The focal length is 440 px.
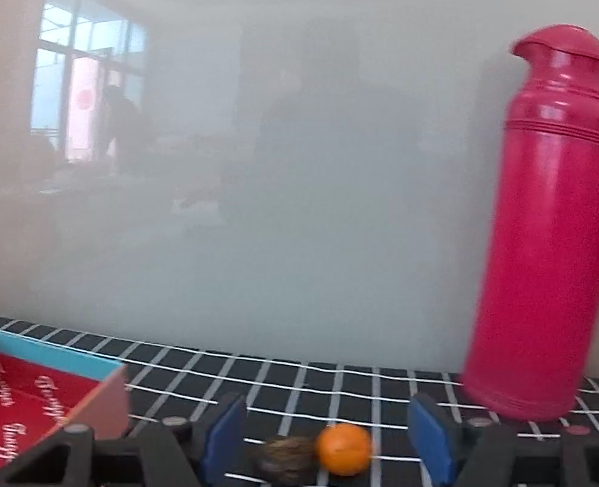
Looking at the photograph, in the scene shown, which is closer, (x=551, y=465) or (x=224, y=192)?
(x=551, y=465)

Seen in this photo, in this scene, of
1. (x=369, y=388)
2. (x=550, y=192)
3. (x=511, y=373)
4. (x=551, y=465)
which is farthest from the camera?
(x=369, y=388)

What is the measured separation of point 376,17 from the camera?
0.441m

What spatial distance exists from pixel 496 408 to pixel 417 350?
0.126 m

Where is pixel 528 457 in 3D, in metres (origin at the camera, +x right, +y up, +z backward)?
(0.046, -0.042, -0.074)

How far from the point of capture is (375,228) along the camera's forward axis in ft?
1.565

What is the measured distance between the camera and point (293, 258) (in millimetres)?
493

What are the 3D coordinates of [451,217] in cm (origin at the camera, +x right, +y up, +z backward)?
(16.3, 3.0, -46.4)

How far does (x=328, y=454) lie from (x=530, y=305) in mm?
227

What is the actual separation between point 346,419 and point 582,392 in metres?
0.284

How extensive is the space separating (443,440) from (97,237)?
51.8cm

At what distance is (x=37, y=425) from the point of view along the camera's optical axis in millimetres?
305

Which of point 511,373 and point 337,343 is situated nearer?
point 511,373

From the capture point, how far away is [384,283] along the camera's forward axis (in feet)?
1.587

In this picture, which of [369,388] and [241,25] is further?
[241,25]

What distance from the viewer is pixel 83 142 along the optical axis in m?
0.505

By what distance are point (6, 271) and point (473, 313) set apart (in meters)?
0.623

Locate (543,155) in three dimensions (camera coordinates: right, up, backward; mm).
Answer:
(211, 83, -349)

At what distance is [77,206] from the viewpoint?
51.8 cm

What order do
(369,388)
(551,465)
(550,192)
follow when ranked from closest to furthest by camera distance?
(551,465) → (550,192) → (369,388)

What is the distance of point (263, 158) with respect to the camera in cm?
48.1

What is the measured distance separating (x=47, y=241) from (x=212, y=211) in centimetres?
24.2

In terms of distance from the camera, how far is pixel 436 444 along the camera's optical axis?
93 millimetres
